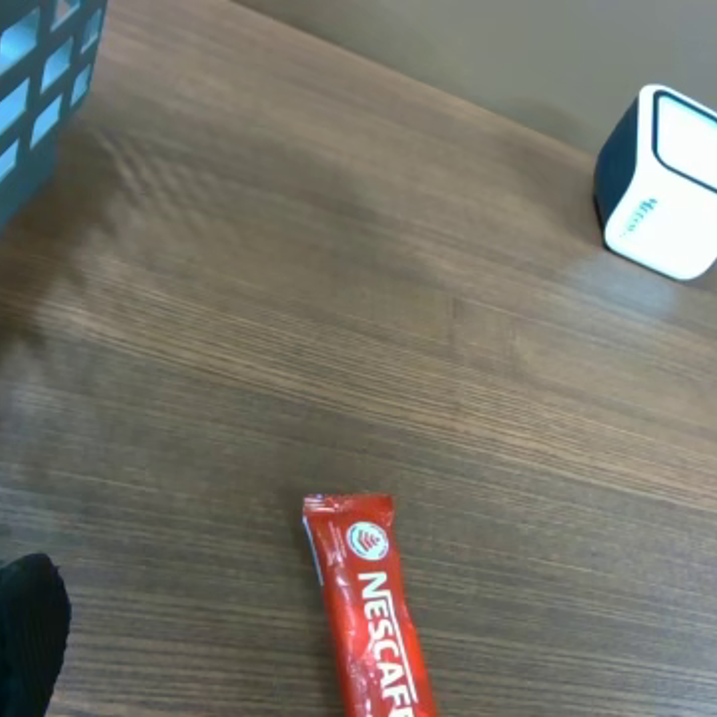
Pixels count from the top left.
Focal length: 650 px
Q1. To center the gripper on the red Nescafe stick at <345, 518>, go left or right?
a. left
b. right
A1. a

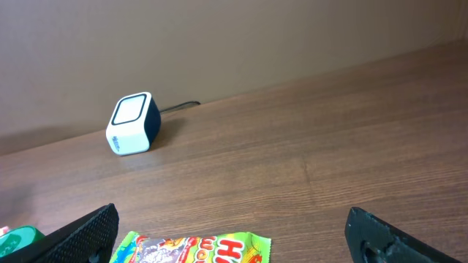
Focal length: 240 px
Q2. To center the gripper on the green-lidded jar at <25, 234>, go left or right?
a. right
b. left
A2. b

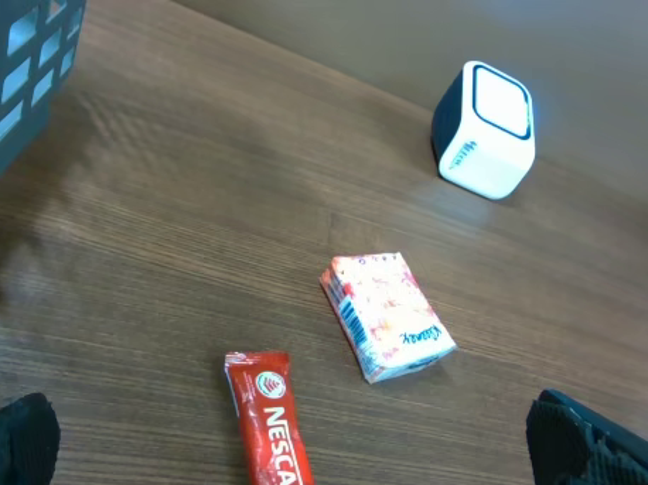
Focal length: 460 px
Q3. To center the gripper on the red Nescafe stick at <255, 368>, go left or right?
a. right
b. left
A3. b

